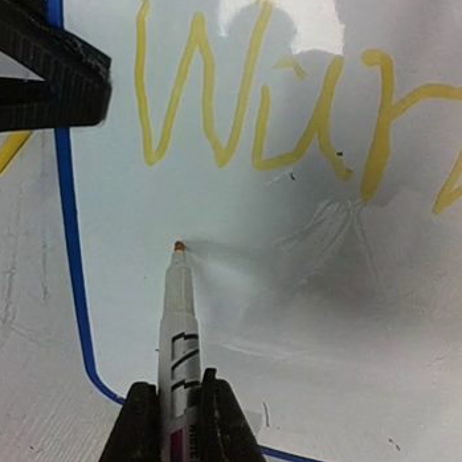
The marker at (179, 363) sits 1 cm from the gripper's fingertips.
